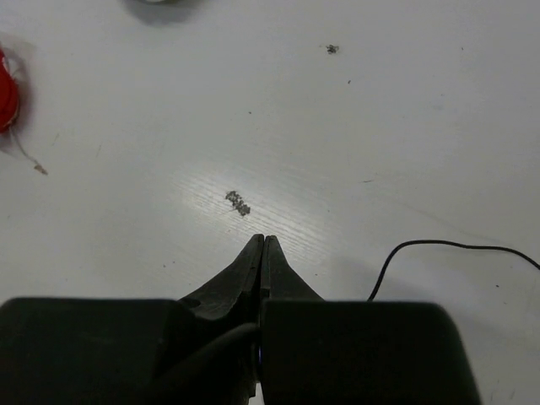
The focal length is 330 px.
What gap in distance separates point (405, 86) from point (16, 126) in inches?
17.20

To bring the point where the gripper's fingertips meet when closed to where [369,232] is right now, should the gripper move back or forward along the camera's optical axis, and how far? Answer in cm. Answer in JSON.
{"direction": "forward", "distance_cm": 12.2}

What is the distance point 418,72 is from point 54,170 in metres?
0.389

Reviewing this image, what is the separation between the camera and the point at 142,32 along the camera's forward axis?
369 millimetres

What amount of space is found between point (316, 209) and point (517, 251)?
0.153m

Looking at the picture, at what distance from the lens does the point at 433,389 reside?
0.093 feet

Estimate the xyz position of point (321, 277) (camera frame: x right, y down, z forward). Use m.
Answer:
(0.037, 0.064, 0.275)

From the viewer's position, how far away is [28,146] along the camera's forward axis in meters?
0.383

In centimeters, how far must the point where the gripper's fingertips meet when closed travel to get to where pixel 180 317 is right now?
11.5

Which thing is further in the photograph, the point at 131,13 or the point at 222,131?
the point at 131,13

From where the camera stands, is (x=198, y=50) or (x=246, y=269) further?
(x=198, y=50)

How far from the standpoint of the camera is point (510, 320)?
23.6 cm

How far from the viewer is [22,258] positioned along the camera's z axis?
0.357 m

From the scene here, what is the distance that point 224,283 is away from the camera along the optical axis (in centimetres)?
8.9

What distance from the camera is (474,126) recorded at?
0.264 metres

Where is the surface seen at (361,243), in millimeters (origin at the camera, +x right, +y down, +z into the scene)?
(69, 36, 272)

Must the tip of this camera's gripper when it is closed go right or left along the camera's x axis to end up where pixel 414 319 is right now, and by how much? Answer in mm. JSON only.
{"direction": "right", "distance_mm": 19}

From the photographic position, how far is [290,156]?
0.300 meters

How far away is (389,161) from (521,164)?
0.320ft

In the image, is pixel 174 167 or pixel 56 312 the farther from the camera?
pixel 174 167

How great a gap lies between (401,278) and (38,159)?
0.404 meters

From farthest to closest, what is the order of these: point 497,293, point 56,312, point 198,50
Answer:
point 198,50 > point 497,293 > point 56,312

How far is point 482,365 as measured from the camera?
0.774 ft

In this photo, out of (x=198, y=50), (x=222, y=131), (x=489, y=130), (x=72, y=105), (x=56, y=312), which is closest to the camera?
(x=56, y=312)

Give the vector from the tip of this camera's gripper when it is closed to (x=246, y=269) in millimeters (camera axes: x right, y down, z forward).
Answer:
(-3, 2, -49)

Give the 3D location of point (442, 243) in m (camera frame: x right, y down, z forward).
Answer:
(0.128, 0.034, 0.256)

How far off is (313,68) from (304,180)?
0.351ft
